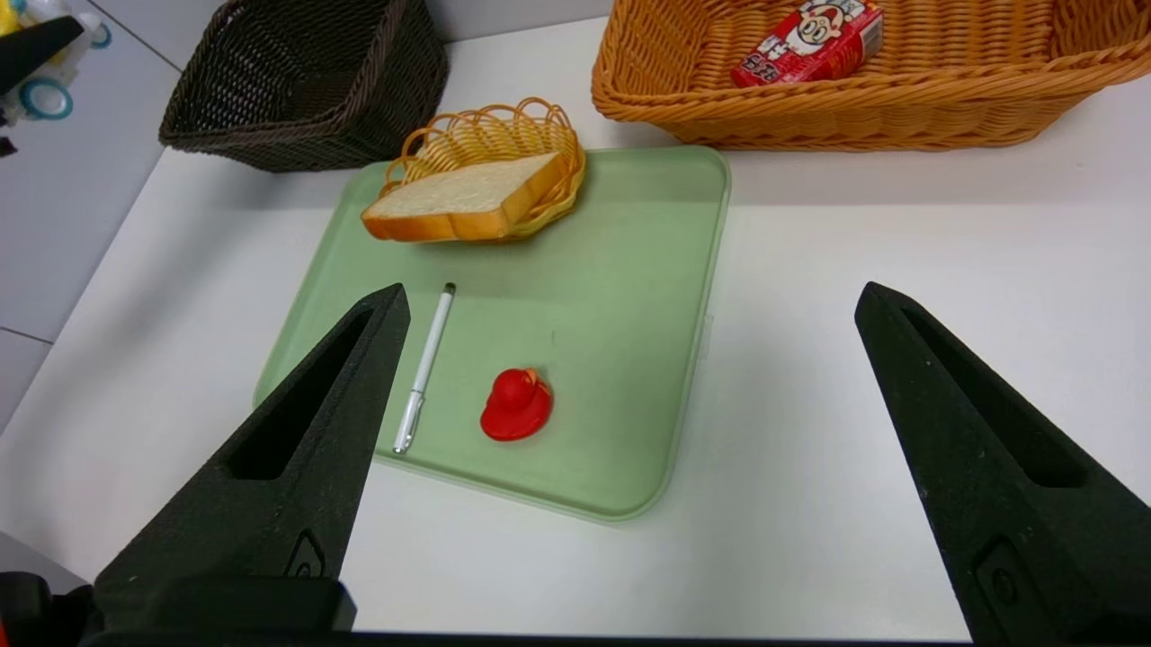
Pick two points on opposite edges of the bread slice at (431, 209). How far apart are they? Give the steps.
Physical size ≈ 13.3 cm
Edge pixels: (363, 219), (547, 192)
Apparent size = √((547 - 363)² + (219 - 192)²) = 186 px
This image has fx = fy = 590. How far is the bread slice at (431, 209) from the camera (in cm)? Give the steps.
Distance from the camera = focal length × physical size / apparent size = 590 × 13.3 / 186 = 42.2 cm
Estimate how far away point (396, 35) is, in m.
0.492
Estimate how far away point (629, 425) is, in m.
0.368
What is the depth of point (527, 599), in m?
0.349
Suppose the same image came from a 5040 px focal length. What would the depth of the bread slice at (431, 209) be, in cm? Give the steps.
Distance from the camera = focal length × physical size / apparent size = 5040 × 13.3 / 186 = 360.4 cm
